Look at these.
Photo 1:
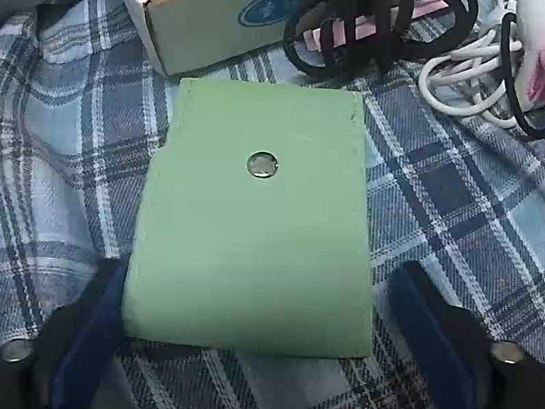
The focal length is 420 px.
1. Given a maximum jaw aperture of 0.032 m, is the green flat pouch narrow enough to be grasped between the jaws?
No
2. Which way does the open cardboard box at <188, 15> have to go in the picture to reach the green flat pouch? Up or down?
Down
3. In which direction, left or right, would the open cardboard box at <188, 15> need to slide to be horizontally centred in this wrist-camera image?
Right
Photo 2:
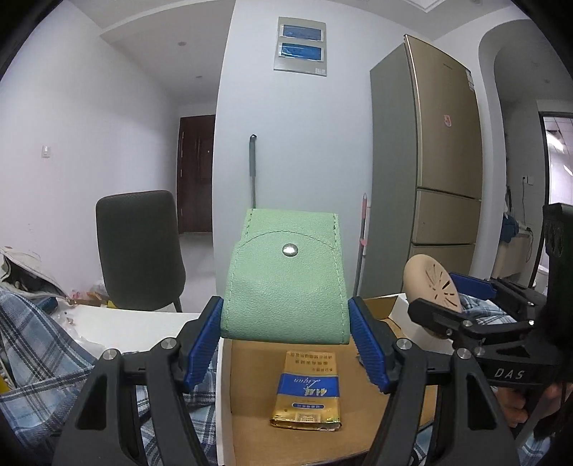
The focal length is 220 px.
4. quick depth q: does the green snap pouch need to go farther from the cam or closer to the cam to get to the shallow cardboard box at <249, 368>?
Farther
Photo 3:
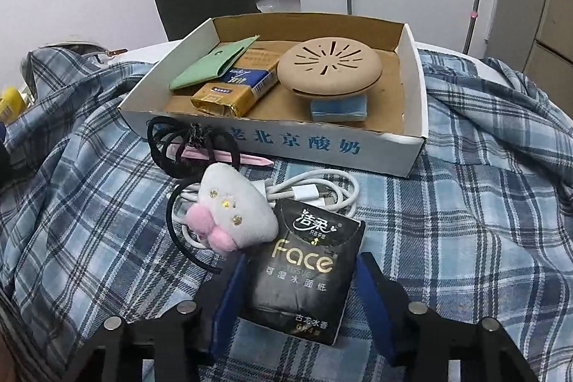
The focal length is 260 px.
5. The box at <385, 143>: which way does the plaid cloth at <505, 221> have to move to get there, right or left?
Left
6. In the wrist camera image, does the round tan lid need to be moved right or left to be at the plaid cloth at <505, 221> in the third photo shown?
Right
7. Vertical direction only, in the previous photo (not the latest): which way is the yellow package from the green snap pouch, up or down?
Down
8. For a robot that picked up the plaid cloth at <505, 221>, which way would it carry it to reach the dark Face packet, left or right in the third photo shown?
Left
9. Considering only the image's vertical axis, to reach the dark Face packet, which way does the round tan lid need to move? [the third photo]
Down
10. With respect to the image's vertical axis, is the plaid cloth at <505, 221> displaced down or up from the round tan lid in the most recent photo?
Down
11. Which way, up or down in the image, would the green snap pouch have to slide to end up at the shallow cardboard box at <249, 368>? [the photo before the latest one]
Down
